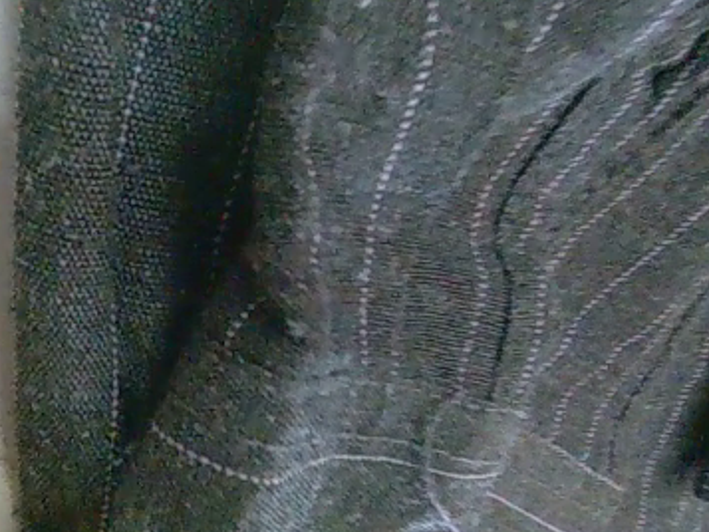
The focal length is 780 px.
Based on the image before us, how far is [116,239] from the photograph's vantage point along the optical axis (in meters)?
0.073

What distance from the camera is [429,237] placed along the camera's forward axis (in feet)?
0.297

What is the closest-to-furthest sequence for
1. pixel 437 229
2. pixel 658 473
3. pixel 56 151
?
pixel 56 151, pixel 437 229, pixel 658 473

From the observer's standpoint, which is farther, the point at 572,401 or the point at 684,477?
the point at 684,477

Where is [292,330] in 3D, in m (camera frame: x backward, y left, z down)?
(-0.077, 0.006, 0.006)

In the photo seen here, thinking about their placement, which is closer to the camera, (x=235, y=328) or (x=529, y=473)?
(x=235, y=328)

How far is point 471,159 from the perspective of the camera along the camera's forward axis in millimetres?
89

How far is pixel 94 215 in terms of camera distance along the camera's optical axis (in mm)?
70

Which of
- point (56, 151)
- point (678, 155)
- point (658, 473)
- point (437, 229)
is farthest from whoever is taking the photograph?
point (658, 473)

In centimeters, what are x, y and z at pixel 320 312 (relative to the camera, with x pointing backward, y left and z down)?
(-8.0, 0.4, 0.5)

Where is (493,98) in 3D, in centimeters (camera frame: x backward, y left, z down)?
(-8.4, -1.4, -1.7)

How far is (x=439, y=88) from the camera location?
3.05 inches

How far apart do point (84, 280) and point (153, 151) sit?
14 mm

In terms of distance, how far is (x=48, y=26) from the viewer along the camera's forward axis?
0.204ft

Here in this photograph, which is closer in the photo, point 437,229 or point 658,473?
point 437,229

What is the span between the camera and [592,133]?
10.3 centimetres

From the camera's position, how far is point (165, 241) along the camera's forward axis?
0.077 metres

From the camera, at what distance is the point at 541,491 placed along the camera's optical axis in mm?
129

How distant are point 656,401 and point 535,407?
0.115ft

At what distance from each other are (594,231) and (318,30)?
0.198 ft

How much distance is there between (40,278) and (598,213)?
0.078 meters
